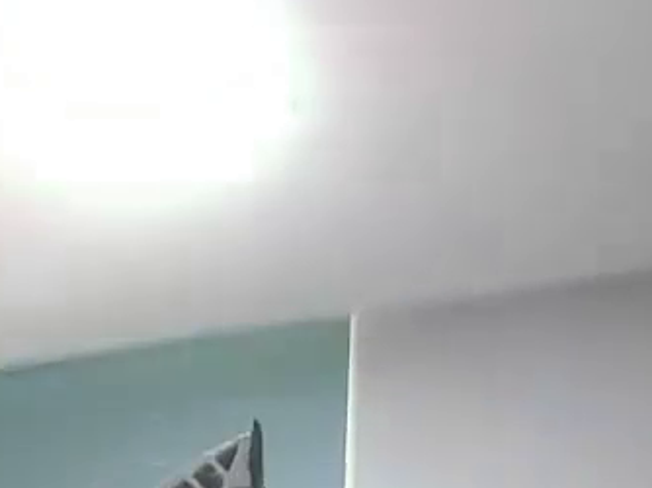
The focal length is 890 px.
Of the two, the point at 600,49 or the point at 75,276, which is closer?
the point at 600,49

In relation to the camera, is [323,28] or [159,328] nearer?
[323,28]

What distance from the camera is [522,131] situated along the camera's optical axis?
1.258 metres

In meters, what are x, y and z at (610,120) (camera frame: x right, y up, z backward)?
(0.395, 0.172, -1.235)

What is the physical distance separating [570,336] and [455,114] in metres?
0.442

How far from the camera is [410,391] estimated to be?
1487 millimetres

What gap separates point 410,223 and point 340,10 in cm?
41.1

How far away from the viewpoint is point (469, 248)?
57.29 inches

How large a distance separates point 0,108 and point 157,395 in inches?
26.51

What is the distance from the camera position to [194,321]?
1.656 meters

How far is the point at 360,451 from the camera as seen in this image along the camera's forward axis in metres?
1.468

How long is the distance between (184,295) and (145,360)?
0.800 ft

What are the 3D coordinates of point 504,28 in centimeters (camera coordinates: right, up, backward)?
(22.5, 27.0, -112.6)

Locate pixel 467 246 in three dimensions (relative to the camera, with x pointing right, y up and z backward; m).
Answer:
(0.233, -0.005, -1.456)

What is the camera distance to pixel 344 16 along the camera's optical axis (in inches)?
44.17

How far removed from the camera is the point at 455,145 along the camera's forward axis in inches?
50.42

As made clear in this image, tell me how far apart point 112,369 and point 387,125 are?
2.788 feet

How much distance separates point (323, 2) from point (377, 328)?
654 mm

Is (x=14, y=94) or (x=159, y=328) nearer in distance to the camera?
(x=14, y=94)

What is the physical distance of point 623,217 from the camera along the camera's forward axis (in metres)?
1.381

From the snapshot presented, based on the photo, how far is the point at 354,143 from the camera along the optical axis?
1289mm
